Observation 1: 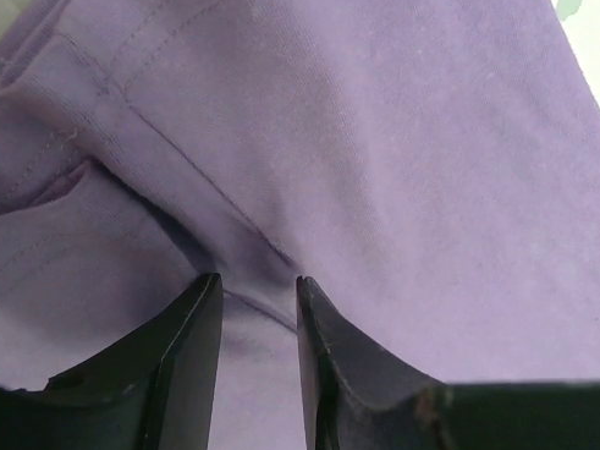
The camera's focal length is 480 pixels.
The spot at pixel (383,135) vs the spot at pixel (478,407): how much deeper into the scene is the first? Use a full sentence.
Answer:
With the spot at pixel (478,407) set to zero depth, the spot at pixel (383,135) sits at 11.6 centimeters.
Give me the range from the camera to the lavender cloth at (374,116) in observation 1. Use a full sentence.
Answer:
As far as I can tell, the lavender cloth at (374,116) in observation 1 is 14.4 centimeters from the camera.
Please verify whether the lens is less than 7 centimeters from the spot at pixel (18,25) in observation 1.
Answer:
No
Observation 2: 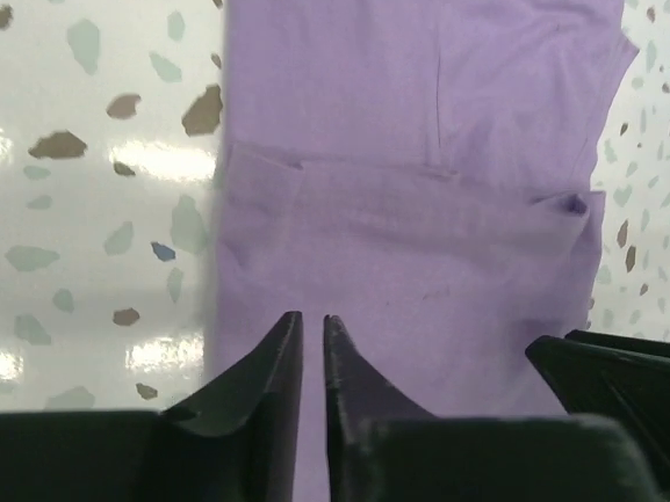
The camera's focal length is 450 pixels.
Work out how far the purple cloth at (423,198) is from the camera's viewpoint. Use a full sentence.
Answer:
From the viewpoint of this photo, the purple cloth at (423,198) is 24.6 centimeters away.
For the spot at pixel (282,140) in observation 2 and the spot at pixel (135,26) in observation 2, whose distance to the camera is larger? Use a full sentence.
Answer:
Looking at the spot at pixel (282,140) in observation 2 and the spot at pixel (135,26) in observation 2, the one further back is the spot at pixel (282,140) in observation 2.
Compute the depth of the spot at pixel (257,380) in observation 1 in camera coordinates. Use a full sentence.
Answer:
Looking through the camera, the spot at pixel (257,380) in observation 1 is about 18.2 centimeters away.
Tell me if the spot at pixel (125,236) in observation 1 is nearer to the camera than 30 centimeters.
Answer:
Yes
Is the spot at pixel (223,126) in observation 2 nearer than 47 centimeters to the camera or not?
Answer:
Yes
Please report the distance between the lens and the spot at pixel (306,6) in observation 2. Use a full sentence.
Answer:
The estimated depth of the spot at pixel (306,6) in observation 2 from the camera is 21.1 centimeters.
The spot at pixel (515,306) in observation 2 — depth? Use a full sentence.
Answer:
The spot at pixel (515,306) in observation 2 appears at a camera distance of 29.1 centimeters.
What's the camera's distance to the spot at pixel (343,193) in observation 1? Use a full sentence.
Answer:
From the lens, the spot at pixel (343,193) in observation 1 is about 15.3 centimeters away.
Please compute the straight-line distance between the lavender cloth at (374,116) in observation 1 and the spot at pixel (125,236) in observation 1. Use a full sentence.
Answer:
The actual distance between the lavender cloth at (374,116) in observation 1 and the spot at pixel (125,236) in observation 1 is close to 8.1 centimeters.
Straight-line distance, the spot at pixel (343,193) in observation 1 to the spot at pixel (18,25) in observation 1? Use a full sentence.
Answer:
Between the spot at pixel (343,193) in observation 1 and the spot at pixel (18,25) in observation 1, the distance is 9.8 centimeters.
